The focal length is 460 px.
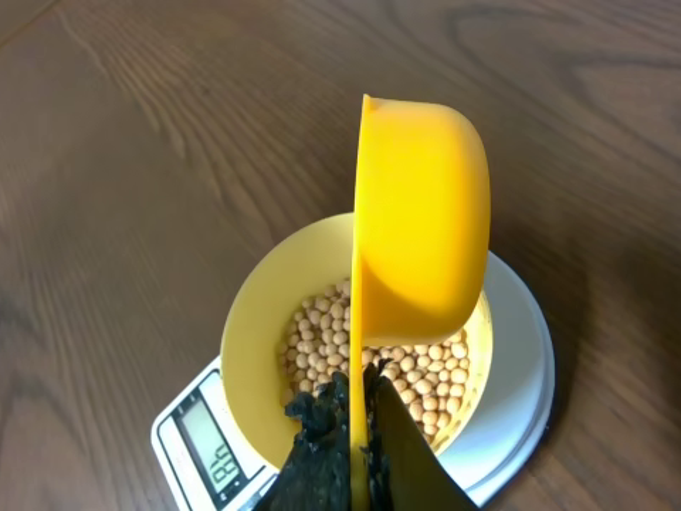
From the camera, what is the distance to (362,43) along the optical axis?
41.4cm

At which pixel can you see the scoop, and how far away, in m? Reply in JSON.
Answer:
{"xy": [419, 213], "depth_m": 0.099}

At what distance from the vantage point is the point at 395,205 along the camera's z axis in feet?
0.324

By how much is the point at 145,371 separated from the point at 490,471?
23.8 cm

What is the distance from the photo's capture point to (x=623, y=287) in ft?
0.803

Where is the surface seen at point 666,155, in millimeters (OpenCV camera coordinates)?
(195, -60, 271)

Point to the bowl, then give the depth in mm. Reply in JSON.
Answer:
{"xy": [266, 334], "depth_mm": 233}

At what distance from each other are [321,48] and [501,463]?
1.238ft

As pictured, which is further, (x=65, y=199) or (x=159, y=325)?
(x=65, y=199)

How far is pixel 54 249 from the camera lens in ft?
1.377

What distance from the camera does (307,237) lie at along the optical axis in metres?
0.227

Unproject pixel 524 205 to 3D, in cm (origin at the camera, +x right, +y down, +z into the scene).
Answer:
(11.5, -3.2, 28.7)

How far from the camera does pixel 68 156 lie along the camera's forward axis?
484mm

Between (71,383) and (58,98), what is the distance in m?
0.384

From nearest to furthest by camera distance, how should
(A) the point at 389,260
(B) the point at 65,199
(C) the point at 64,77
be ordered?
(A) the point at 389,260
(B) the point at 65,199
(C) the point at 64,77

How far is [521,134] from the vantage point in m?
0.312

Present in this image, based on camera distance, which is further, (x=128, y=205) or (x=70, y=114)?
(x=70, y=114)

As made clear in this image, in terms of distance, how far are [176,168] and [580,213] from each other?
1.081 ft

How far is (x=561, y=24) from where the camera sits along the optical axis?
0.347 meters
